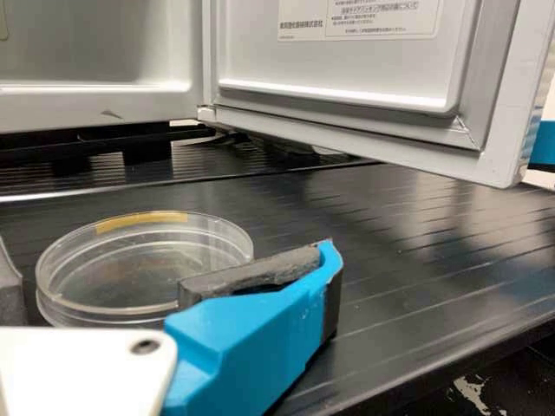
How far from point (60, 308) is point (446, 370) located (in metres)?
0.150

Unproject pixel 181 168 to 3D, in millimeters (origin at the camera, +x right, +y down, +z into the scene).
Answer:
(-96, -38, 405)

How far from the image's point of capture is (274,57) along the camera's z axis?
38.0 centimetres

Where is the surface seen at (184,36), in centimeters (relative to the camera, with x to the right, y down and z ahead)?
(-10.2, -19.0, 44.4)

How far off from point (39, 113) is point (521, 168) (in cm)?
36.9

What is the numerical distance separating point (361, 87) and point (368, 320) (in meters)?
0.197

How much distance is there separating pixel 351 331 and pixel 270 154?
33.8 centimetres

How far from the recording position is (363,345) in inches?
6.24

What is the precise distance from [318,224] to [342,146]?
0.088 m

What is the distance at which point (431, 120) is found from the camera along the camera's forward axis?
26.3 cm

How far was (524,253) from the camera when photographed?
0.243m

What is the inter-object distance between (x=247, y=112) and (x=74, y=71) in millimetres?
354

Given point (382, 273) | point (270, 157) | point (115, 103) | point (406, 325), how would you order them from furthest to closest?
point (270, 157), point (115, 103), point (382, 273), point (406, 325)

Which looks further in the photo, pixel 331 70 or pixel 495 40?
pixel 331 70

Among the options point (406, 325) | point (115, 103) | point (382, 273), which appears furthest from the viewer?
point (115, 103)

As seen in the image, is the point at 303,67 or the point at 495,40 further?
the point at 303,67

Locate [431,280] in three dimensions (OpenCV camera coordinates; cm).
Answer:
(8.4, 4.0, 20.9)

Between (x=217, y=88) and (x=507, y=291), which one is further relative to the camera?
(x=217, y=88)

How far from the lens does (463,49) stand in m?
0.238

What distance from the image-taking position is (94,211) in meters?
0.285

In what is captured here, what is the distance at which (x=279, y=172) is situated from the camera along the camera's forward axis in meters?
0.407

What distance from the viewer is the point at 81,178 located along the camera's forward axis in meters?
0.355

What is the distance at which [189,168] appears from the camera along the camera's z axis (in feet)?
1.331
